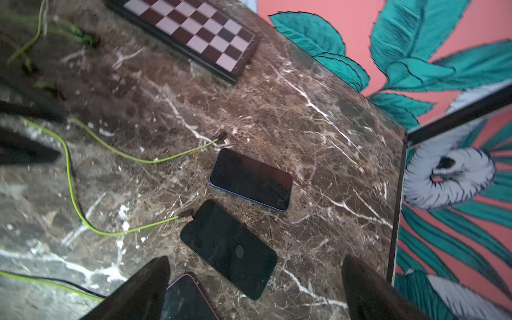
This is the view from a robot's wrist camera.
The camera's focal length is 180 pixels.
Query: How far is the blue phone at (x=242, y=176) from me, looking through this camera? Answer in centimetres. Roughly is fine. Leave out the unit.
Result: 32
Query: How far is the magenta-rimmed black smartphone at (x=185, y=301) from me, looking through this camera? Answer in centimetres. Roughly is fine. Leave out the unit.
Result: 24
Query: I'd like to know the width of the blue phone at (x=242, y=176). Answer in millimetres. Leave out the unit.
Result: 68
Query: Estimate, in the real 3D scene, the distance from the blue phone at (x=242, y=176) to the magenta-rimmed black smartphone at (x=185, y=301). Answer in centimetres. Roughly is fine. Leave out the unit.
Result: 18
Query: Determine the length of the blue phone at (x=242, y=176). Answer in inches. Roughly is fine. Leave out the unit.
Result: 6
